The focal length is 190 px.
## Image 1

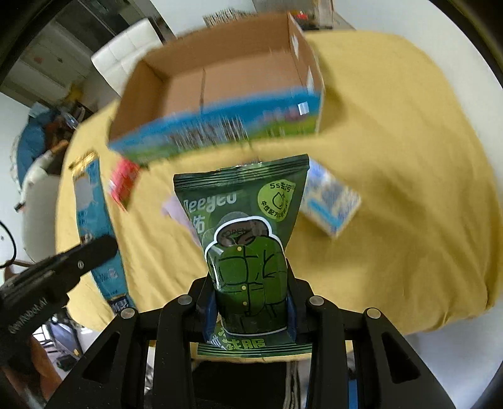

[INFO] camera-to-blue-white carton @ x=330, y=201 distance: 25 cm.
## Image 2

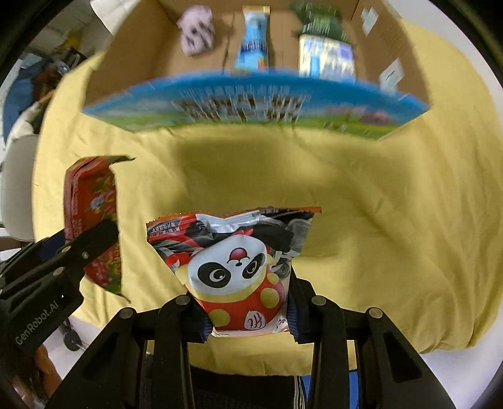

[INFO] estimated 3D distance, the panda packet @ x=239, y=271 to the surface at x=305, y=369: 30 cm.
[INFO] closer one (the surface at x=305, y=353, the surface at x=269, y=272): The surface at x=269, y=272.
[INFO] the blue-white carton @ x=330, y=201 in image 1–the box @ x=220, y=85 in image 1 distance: 30 cm.
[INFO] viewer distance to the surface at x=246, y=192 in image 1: 10 cm.
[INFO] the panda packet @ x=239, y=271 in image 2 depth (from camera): 8 cm.
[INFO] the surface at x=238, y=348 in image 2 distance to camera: 25 cm.
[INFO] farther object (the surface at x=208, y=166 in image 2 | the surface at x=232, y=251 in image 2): The surface at x=208, y=166 in image 2.
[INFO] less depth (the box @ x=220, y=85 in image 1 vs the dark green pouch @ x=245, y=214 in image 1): The dark green pouch.
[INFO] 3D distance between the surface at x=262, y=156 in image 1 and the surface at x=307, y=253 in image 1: 15 cm.
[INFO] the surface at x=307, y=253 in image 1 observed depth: 25 cm.
